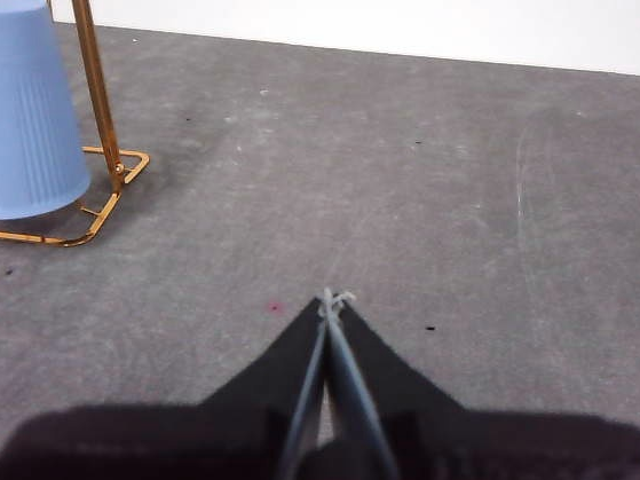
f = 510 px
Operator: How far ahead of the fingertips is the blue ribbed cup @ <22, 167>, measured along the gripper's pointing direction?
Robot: 5.9 inches
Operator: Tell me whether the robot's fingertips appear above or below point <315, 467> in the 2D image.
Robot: above
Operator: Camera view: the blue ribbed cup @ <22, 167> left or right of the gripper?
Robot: left
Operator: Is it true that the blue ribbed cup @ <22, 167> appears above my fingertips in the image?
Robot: yes
